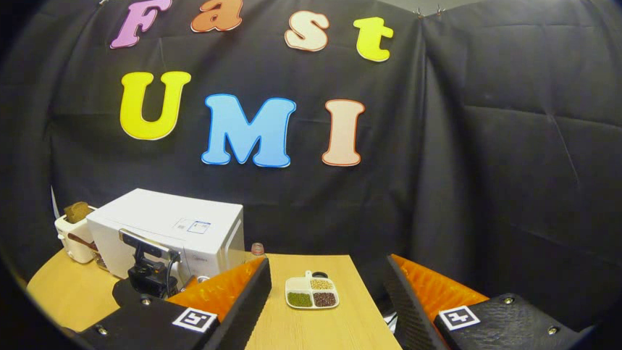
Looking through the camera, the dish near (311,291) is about 62.5 centimetres away.
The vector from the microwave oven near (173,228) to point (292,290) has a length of 39.6 centimetres.
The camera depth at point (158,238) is 42.6 centimetres.
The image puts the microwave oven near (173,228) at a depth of 48.3 centimetres.
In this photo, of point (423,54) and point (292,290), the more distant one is point (423,54).
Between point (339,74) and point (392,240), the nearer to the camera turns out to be point (339,74).
